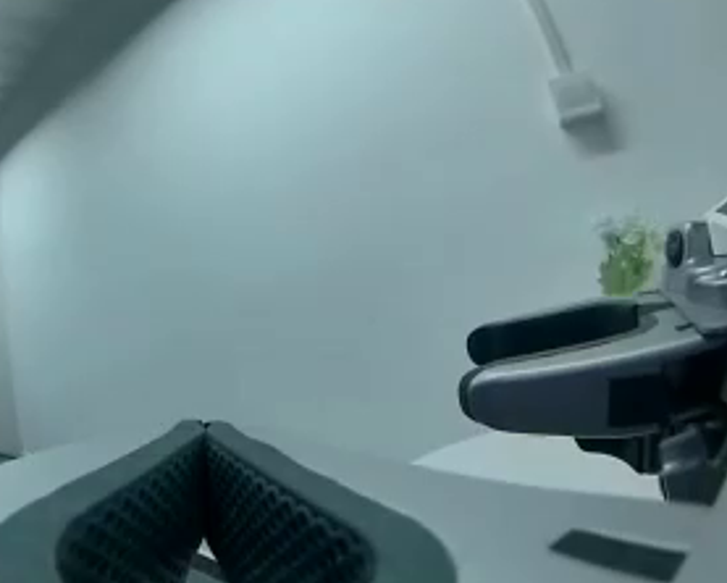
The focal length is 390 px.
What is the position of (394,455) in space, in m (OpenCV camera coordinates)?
(0.093, 0.408, 1.031)

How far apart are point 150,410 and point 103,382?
33.2 centimetres

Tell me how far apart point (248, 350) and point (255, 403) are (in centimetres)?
16.3

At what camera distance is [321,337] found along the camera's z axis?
1068 millimetres

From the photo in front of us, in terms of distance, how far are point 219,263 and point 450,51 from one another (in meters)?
0.861

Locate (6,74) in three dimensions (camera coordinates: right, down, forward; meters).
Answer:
(-2.027, -1.294, 1.467)

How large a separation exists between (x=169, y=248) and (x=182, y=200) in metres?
0.179

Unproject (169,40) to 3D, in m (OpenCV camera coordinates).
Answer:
(-0.638, -0.912, 1.130)

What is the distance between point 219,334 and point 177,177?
556 millimetres

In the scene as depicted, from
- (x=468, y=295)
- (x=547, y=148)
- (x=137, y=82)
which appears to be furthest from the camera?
(x=137, y=82)

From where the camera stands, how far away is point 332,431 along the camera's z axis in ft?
3.569

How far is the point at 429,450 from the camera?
997 millimetres

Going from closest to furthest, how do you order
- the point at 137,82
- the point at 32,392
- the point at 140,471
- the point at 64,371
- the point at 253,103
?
the point at 140,471 < the point at 253,103 < the point at 137,82 < the point at 64,371 < the point at 32,392

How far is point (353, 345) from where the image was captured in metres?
1.039

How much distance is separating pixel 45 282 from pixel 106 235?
0.662 metres

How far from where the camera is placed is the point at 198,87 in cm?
111.2

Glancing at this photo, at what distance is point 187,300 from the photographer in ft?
4.056

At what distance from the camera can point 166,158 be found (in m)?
1.200

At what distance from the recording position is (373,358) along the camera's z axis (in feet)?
3.356

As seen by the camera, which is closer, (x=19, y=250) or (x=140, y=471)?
(x=140, y=471)

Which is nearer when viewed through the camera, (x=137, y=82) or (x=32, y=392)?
(x=137, y=82)

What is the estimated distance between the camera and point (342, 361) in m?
1.053

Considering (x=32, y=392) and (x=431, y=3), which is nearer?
(x=431, y=3)
